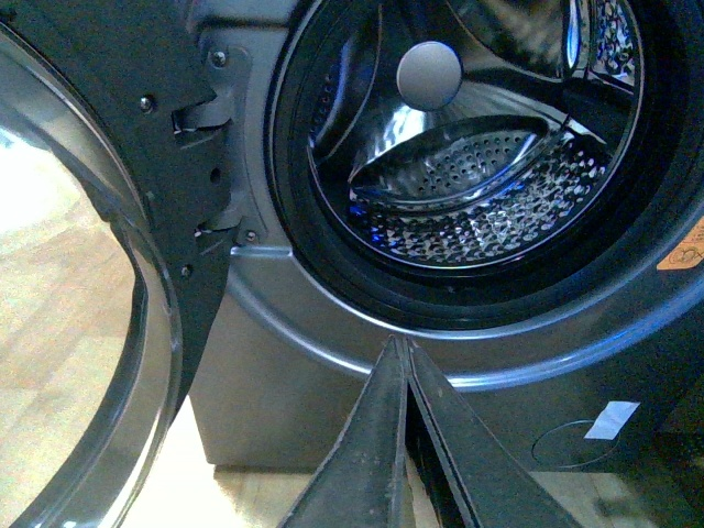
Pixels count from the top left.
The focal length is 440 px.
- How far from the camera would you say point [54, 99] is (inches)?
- 7.6 in from the camera.
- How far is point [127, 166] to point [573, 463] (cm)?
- ~65.1 cm
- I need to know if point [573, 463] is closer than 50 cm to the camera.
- no
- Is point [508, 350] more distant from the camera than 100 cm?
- no
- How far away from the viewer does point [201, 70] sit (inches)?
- Roughly 11.4 in from the viewpoint.
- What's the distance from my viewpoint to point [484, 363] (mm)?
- It's 495 mm away.
